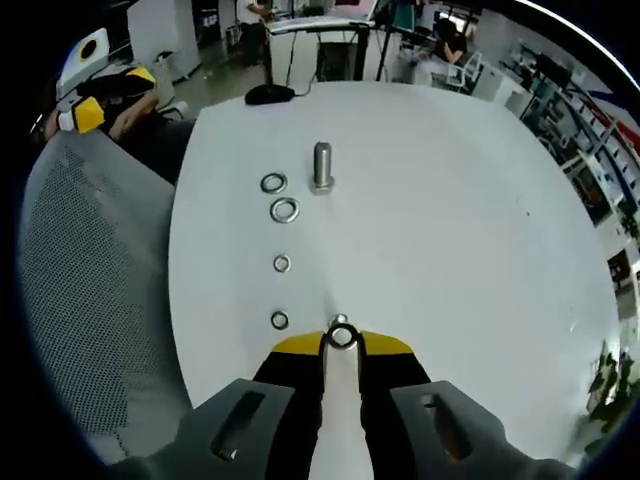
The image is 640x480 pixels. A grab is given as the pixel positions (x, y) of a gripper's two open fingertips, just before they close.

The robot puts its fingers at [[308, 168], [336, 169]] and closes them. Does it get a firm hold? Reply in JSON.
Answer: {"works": true}

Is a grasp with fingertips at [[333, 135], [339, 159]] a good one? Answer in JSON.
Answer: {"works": false, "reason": "finger_hits_object"}

